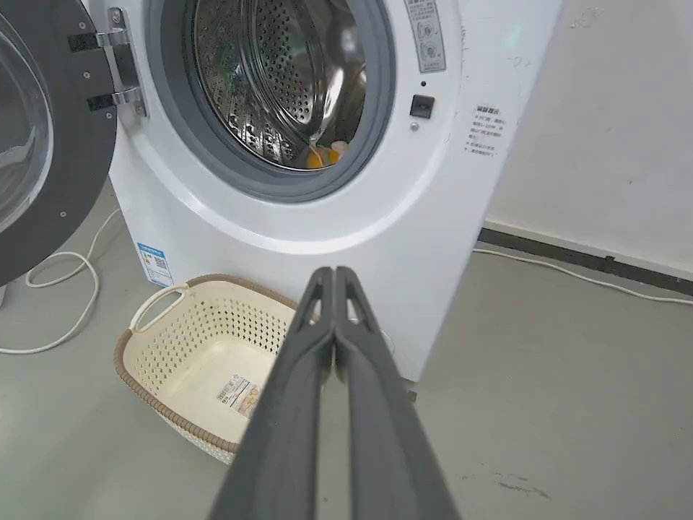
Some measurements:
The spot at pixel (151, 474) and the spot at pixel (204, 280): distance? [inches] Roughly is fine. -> They're about 12 in apart.
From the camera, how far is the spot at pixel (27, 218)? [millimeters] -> About 428 mm from the camera.
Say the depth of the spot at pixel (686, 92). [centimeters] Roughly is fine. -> That's 69 cm.
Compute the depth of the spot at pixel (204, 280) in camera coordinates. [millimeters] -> Close to 615 mm.
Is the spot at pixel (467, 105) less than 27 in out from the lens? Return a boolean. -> true
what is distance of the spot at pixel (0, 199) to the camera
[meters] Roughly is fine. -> Somewhere near 0.36 m.
